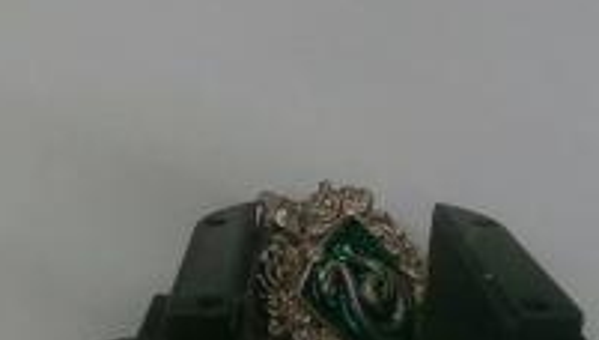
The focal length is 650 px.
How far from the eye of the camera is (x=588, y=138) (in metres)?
0.15

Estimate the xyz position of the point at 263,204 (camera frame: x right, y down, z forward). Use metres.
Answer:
(-0.006, 0.006, 0.103)

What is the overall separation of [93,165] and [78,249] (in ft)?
0.06

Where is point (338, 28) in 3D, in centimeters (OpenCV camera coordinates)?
(0.9, -3.4, 15.9)

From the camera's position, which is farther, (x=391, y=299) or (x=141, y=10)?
(x=141, y=10)

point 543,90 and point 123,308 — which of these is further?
point 543,90

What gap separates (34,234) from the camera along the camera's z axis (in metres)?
0.12

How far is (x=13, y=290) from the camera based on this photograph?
112 millimetres

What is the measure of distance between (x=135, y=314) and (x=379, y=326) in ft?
0.15

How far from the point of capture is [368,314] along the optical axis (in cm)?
9.1

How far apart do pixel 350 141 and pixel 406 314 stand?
0.06 meters

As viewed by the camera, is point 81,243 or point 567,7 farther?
point 567,7

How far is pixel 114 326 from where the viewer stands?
0.362 feet

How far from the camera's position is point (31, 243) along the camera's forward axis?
11.8cm

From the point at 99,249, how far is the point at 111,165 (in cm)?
1.9

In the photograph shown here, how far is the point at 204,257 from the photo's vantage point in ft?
0.27

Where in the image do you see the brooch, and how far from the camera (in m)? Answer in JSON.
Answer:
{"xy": [344, 296], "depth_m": 0.091}

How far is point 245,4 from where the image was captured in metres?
0.16
